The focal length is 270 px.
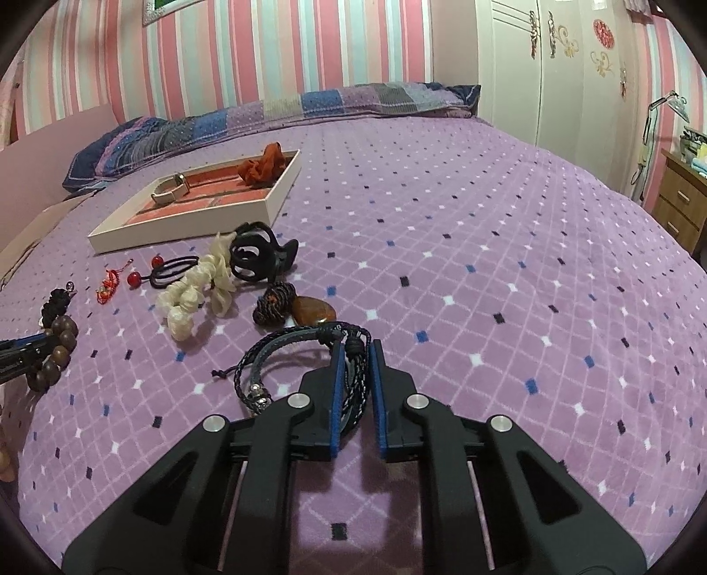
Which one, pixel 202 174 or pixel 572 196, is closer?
pixel 572 196

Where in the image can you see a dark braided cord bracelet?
(309, 358)

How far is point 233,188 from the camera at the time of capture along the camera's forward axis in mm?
413

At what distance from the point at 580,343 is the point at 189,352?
10.43 inches

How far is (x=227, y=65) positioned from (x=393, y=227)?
1.814 meters

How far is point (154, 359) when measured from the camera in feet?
0.493

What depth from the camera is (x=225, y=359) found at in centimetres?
15.4

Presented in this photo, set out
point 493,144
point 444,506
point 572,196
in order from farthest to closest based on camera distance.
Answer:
point 493,144 → point 572,196 → point 444,506

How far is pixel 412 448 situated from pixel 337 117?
1173 mm

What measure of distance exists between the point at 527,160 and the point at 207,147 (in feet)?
3.562

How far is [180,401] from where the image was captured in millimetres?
127

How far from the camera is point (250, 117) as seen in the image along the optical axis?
0.940 metres

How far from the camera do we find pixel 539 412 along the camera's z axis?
10.5 centimetres

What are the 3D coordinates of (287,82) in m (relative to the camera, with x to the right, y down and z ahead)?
(-0.405, -1.250, 1.342)

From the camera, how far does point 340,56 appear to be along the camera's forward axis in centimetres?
126.5

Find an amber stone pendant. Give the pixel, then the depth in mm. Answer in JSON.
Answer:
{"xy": [311, 309], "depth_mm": 171}

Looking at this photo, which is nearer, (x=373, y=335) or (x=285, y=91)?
(x=373, y=335)

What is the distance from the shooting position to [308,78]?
1.341 meters

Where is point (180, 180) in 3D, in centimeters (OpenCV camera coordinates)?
(-32.0, -19.0, 41.2)
